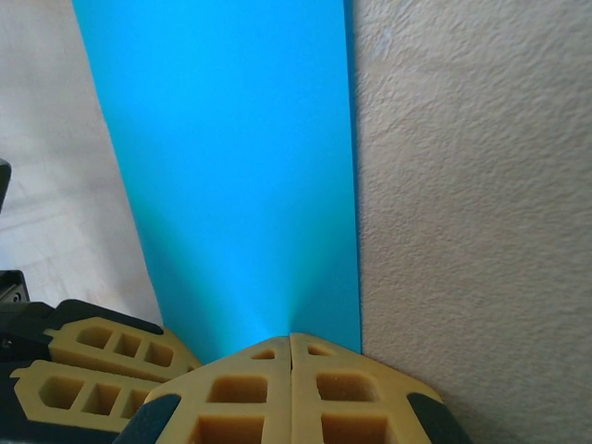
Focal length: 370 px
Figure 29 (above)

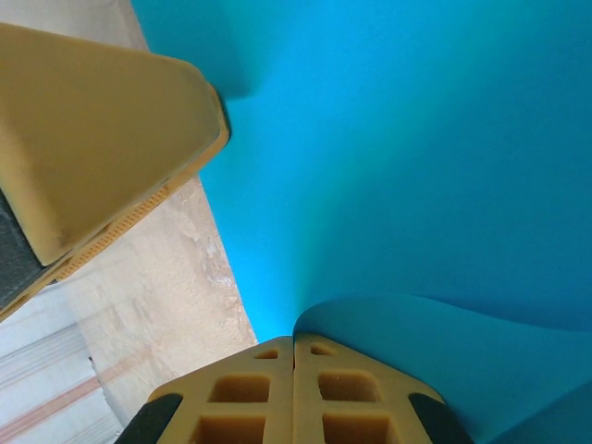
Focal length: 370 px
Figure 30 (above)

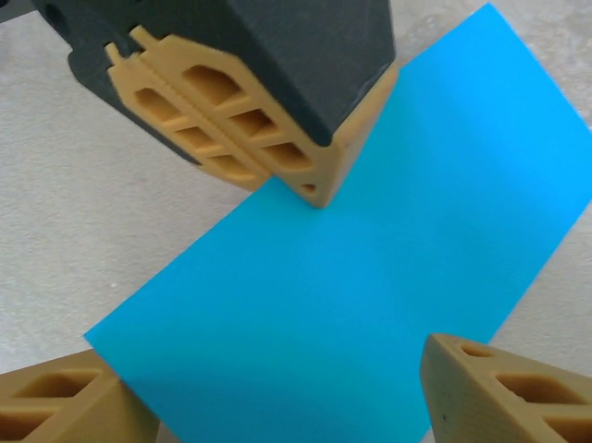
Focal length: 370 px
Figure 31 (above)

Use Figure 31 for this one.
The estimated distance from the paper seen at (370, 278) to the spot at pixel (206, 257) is 5.0cm.
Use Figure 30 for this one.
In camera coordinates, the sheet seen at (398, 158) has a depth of 5.6cm.
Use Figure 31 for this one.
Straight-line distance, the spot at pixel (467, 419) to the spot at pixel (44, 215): 13.7cm.
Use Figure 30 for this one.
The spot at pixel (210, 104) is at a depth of 7.4cm.
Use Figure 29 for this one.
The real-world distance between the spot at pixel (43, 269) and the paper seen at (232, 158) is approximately 33.7cm.
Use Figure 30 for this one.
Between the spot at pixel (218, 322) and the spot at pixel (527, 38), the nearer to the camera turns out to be the spot at pixel (527, 38).
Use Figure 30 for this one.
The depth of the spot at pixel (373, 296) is 7.0cm.
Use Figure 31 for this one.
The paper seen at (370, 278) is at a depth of 11.0cm.
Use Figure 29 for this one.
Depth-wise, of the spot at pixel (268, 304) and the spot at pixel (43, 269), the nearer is the spot at pixel (268, 304).
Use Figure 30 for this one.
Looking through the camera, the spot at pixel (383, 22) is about 5.1cm away.
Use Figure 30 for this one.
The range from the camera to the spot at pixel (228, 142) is 8.9cm.
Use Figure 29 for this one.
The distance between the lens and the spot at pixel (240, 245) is 9.4cm.
